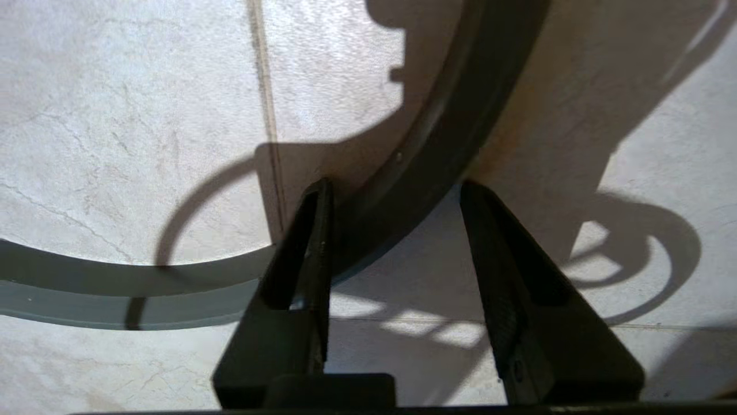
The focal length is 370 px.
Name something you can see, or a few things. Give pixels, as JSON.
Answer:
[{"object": "grey hoop", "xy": [403, 190]}]

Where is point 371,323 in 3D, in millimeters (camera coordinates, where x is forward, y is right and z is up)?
(167, 0, -51)

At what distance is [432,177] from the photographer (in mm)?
105

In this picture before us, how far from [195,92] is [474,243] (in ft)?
0.30

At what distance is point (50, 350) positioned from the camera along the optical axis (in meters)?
0.18

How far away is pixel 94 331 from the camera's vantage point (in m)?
0.17

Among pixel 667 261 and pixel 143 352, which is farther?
pixel 143 352

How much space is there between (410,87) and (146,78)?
0.07 meters

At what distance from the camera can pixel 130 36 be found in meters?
0.10

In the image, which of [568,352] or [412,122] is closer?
[568,352]

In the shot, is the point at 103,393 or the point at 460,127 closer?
the point at 460,127

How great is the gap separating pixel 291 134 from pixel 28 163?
0.09 meters

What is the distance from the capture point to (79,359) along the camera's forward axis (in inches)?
7.35

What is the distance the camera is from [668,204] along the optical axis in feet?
0.41

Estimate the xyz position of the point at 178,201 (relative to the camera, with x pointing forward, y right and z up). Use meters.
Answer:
(0.128, -0.067, 0.003)

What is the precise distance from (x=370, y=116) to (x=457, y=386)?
158mm

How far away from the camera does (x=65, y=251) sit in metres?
0.14

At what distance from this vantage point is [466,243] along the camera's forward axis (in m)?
0.14
